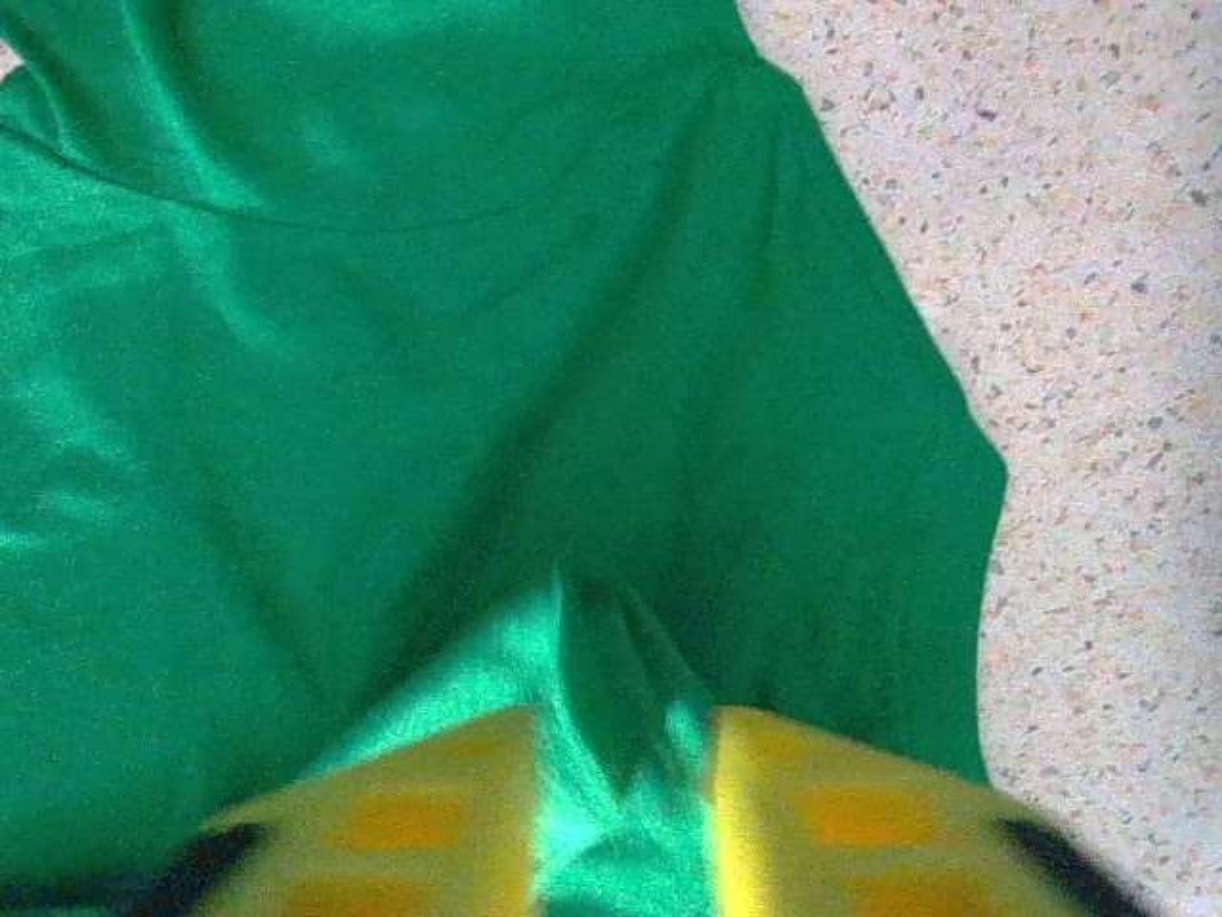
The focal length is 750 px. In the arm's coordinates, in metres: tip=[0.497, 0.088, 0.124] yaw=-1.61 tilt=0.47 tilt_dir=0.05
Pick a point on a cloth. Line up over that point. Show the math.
Cloth: pixel (611, 726)
Going straight down, the gripper lands at: (640, 603)
Error right in the image ≈ -0.007 m
Error up in the image ≈ -0.028 m
Image right, in the arm's axes = (cos(yaw), sin(yaw)) = (cos(-1.61), sin(-1.61)) = (-0.039, -0.999)
Image up, in the arm's axes = (-sin(yaw), cos(yaw)) = (0.999, -0.039)
Move = error right · image right + error up · image up = -0.007 · (-0.039, -0.999) + (-0.028) · (0.999, -0.039) = (-0.028, 0.008) m
New position = tip + move = (0.497, 0.088) + (-0.028, 0.008) = (0.469, 0.096) m
Length of the move = √((-0.028)² + 0.008²) = 0.029 m
Lined up already (within 0.02 m)? 0.029 ≥ 0.02, so no
